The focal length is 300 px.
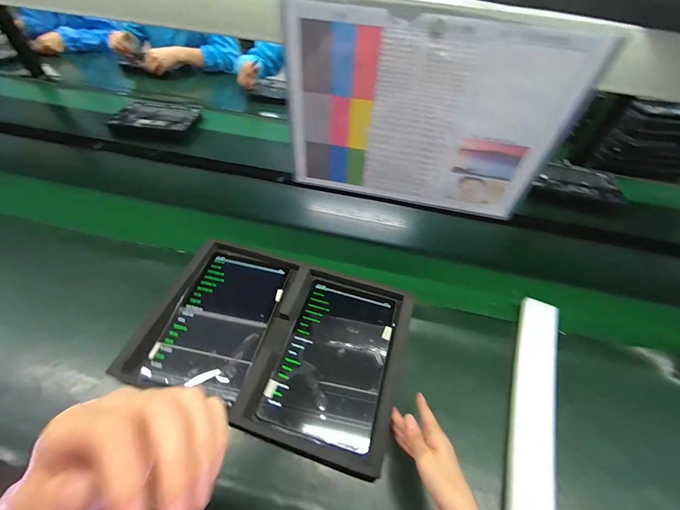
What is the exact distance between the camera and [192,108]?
1037mm

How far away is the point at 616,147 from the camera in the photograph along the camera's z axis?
97.1cm

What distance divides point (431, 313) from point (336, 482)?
318 mm

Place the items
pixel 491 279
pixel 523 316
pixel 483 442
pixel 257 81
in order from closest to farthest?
pixel 483 442 < pixel 523 316 < pixel 491 279 < pixel 257 81

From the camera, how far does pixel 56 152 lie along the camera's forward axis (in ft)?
2.89

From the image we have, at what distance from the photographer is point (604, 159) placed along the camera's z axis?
100.3 centimetres

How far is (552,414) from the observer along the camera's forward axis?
1.522 ft

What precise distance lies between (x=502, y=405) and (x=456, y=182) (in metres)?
0.36

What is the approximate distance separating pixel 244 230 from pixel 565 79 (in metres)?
0.64

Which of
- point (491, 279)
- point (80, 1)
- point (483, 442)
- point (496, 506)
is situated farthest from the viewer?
point (491, 279)

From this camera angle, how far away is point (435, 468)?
0.34m

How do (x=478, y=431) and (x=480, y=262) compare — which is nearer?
(x=478, y=431)

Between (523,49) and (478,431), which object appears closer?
(523,49)

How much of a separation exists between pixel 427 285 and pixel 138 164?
2.891 feet

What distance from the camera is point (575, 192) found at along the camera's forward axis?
86.3 centimetres

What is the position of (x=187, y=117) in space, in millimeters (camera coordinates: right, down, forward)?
(-497, -447, 984)

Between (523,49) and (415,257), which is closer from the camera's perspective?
(523,49)

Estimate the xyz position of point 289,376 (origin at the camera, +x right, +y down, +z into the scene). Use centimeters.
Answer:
(-8.1, 19.4, 48.3)

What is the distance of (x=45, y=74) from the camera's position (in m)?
1.14

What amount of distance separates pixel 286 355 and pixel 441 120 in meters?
0.41

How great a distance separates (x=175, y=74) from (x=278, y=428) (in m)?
1.48

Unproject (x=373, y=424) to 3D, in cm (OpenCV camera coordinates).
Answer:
(4.9, 24.5, 43.7)

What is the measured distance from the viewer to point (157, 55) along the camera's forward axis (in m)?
1.20
